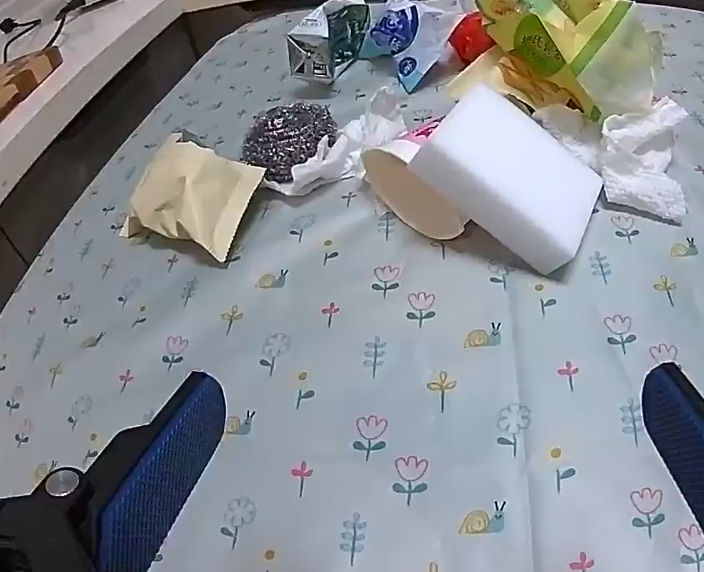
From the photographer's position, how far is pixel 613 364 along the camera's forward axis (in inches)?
9.08

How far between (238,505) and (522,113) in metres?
0.26

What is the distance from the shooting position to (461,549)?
0.20 m

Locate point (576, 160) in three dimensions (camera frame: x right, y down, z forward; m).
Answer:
(0.132, -0.073, 0.276)

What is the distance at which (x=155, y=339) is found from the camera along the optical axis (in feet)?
1.02

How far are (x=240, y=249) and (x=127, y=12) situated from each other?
51.2cm

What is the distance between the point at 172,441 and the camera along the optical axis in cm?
9.3

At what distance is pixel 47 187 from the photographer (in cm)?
48.3

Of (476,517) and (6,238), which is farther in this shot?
(6,238)

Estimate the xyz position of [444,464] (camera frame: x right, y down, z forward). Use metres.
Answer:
(0.040, 0.083, 0.223)

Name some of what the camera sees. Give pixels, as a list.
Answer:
- yellow packaging (541, 34)

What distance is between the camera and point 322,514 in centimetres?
22.1

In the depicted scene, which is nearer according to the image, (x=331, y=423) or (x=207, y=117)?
(x=331, y=423)

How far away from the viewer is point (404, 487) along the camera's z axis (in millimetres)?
221

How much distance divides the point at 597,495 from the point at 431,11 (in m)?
0.40

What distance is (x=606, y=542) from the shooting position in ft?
0.59

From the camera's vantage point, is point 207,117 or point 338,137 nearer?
point 338,137

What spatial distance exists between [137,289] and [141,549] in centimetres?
29.3
